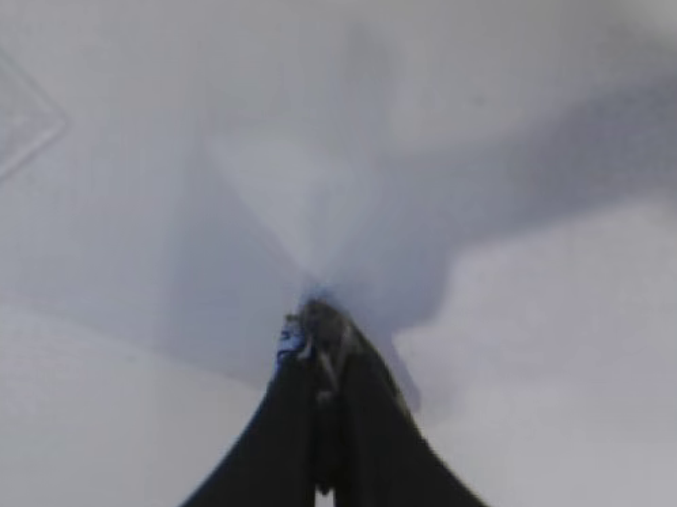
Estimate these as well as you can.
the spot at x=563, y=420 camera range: 5.4 inches
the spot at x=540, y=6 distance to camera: 4.0 inches
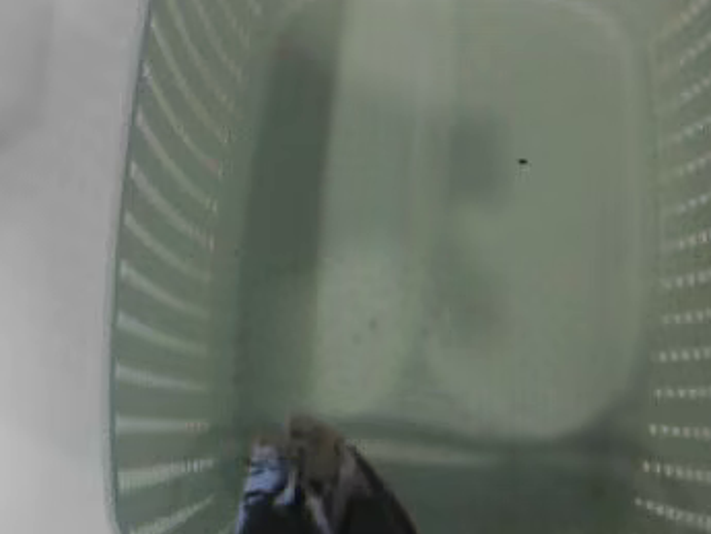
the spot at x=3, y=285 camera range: 12.0 inches
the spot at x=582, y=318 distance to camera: 11.9 inches
